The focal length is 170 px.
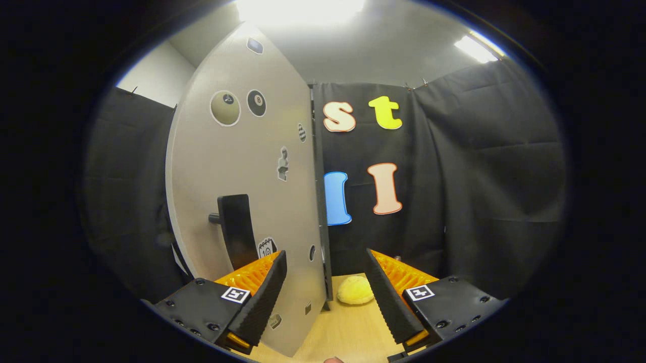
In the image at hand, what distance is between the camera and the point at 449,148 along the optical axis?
697 mm

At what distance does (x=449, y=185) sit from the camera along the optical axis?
0.705m

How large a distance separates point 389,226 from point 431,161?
484mm

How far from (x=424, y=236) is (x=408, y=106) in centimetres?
93.1

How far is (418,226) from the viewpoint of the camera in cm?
80.6

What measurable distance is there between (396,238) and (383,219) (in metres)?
0.156

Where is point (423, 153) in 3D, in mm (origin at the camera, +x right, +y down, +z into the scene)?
(549, -231, 816)

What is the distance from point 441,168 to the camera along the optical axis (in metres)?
0.755

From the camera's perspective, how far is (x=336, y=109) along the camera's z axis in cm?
85.9

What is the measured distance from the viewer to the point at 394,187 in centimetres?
83.9

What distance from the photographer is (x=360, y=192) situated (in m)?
0.843

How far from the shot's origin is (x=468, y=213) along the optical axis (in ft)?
1.962

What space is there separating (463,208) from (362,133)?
0.719 metres

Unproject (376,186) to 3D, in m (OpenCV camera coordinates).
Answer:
(0.260, -0.011, 0.842)
